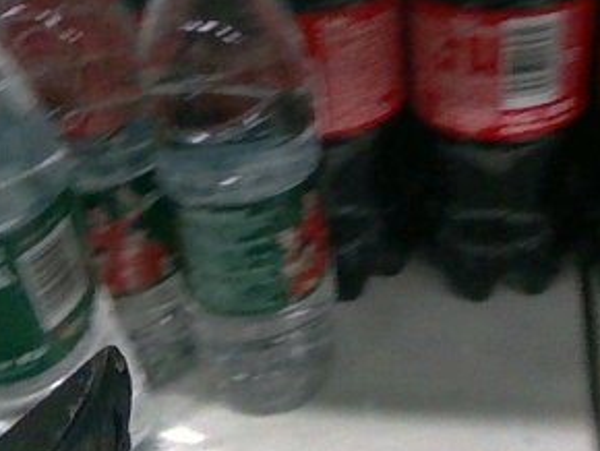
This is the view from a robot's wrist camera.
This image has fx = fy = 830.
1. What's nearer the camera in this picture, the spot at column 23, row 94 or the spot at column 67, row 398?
The spot at column 67, row 398
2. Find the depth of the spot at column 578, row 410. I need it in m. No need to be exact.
0.35m
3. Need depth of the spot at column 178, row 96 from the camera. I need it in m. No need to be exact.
0.29m
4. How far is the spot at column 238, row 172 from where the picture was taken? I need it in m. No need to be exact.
0.29m
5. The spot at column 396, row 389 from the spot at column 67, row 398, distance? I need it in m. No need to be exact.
0.29m
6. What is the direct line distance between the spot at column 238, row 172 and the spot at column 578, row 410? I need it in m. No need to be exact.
0.18m
